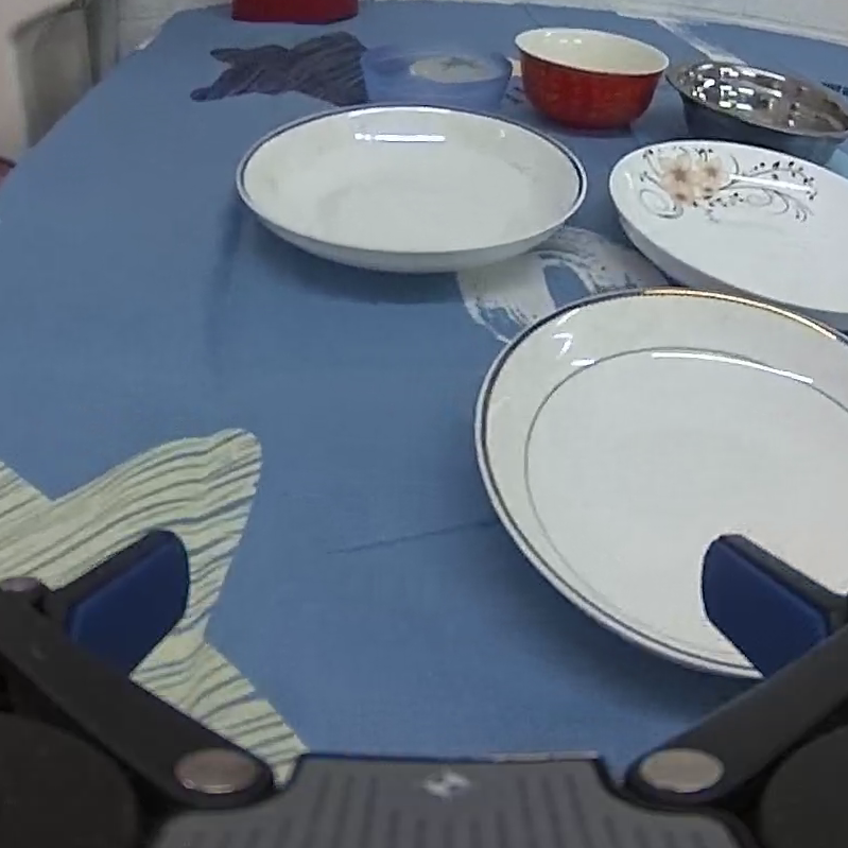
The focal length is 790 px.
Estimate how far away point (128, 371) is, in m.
0.30
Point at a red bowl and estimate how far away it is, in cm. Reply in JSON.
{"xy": [589, 74], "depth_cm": 47.9}
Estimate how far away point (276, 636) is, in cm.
21.4
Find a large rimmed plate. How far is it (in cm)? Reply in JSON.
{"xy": [727, 481], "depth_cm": 26.2}
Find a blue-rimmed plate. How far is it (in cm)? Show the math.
Location: (409, 184)
Opposite edges: (237, 189), (585, 189)
Span in the image = 585 - 237 = 348 px
True span ≈ 17.2 cm
Distance = focal length × true span / span in the image = 790 × 17.2 / 348 = 39.0 cm
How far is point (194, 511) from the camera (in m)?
0.25
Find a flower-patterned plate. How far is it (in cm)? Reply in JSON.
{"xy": [769, 231], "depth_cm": 42.0}
